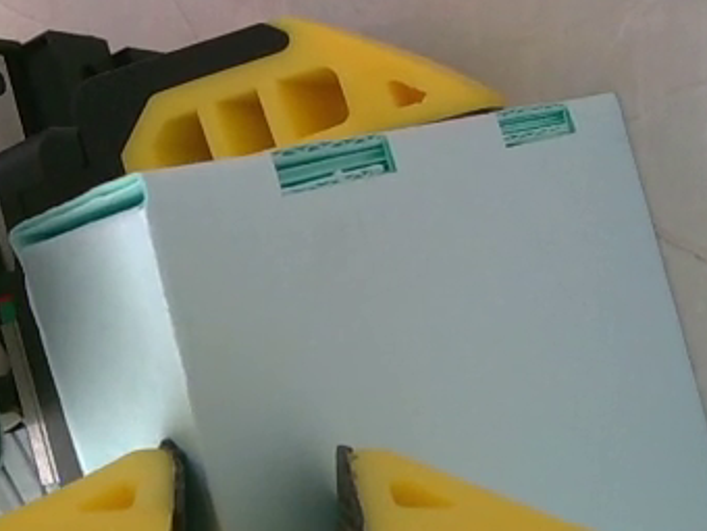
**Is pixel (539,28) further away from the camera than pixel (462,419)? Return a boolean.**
true

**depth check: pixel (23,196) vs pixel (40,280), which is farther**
pixel (23,196)

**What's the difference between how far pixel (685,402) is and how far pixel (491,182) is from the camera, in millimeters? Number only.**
31

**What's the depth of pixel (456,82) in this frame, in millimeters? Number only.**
138

